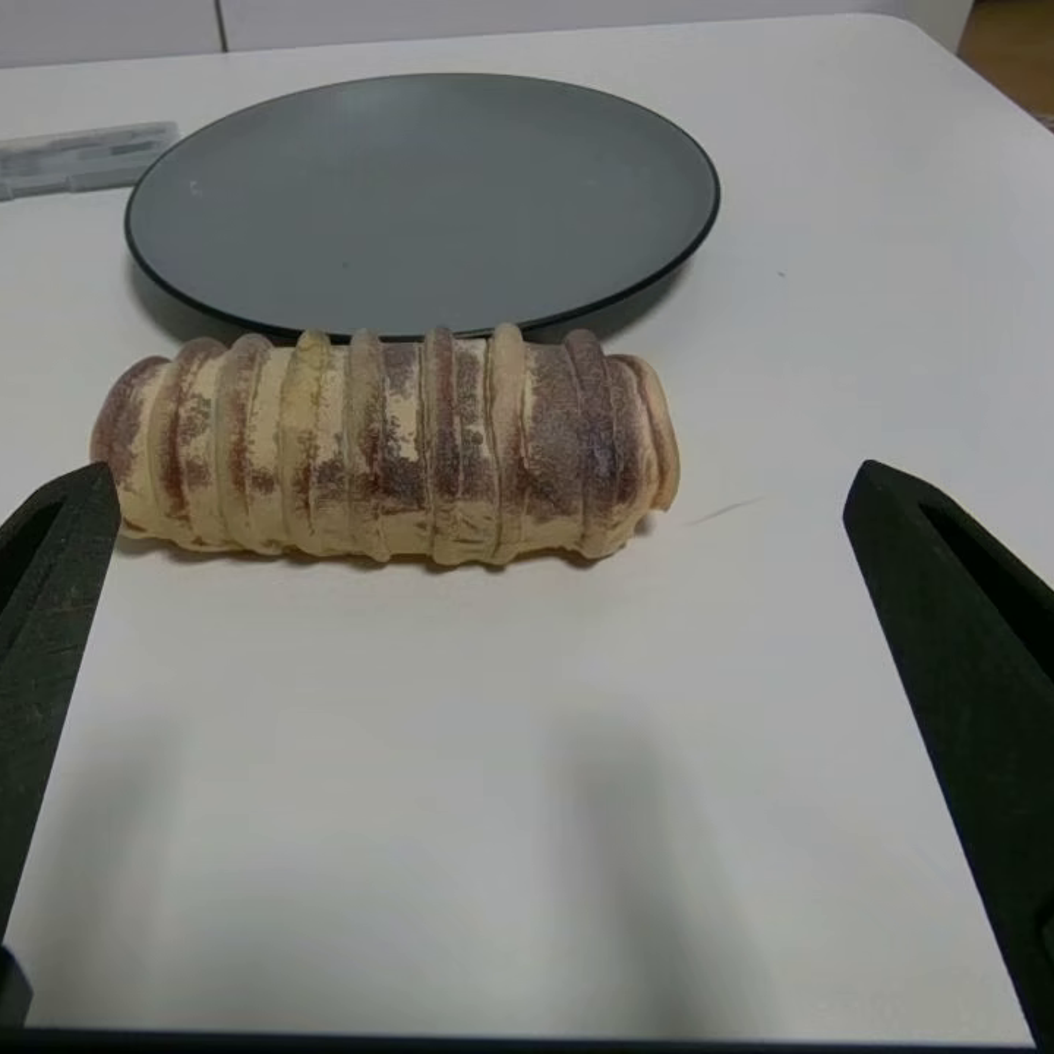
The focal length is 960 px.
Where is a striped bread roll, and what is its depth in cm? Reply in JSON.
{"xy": [457, 451], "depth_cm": 23.3}
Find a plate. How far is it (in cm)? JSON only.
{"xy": [393, 207], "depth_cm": 38.9}
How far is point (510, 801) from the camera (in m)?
0.203
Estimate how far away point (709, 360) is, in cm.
31.7
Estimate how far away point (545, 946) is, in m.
0.180
